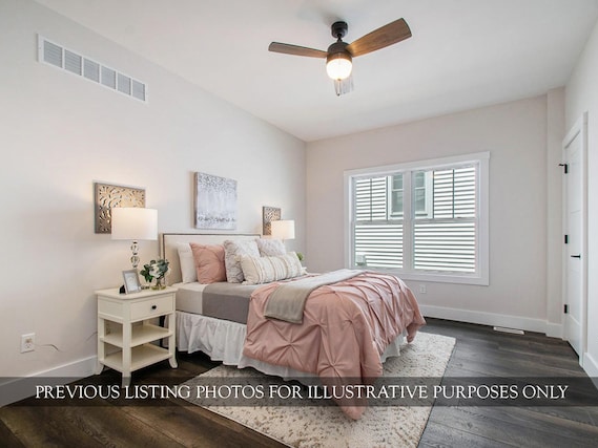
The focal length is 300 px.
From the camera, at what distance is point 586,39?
256 cm

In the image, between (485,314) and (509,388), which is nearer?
(509,388)

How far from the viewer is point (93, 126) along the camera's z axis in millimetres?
2570

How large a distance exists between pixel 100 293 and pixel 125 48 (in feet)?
7.32

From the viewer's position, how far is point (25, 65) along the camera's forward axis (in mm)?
2197

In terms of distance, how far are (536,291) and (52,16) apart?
5556 mm

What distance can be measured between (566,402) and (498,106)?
3.39 meters

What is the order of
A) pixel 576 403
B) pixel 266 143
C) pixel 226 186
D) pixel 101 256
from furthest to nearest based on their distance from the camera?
pixel 266 143 > pixel 226 186 > pixel 101 256 > pixel 576 403

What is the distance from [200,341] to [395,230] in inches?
127

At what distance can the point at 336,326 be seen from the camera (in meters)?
1.98

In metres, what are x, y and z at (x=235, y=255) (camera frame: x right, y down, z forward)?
(-0.64, 0.32, 3.05)

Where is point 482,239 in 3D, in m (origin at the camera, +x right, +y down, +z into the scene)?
(2.45, 0.21, 3.96)

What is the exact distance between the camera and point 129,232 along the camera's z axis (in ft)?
7.81

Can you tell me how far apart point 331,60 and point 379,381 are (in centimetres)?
256

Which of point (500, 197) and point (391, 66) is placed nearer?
point (391, 66)

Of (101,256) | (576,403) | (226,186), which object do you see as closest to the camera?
(576,403)

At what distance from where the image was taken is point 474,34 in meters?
2.52

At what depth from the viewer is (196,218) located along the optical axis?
346 cm

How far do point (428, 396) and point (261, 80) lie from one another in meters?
3.37

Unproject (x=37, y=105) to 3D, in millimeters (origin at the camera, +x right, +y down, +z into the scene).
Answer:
(-1958, -889, 2251)

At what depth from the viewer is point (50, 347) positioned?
2.29m

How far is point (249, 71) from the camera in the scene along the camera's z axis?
3155 millimetres

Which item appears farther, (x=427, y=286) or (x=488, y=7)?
(x=427, y=286)
